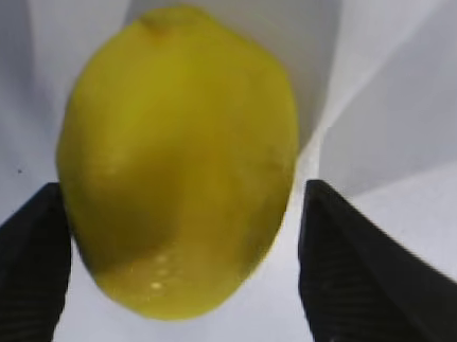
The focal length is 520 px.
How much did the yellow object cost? Can't tell from the photo.
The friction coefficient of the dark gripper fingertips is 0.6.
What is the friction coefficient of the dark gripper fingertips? The friction coefficient of the dark gripper fingertips is 0.6.
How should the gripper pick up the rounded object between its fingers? Close gently around its sides.
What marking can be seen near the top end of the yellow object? There is a small, darker brownish spot near its top end.
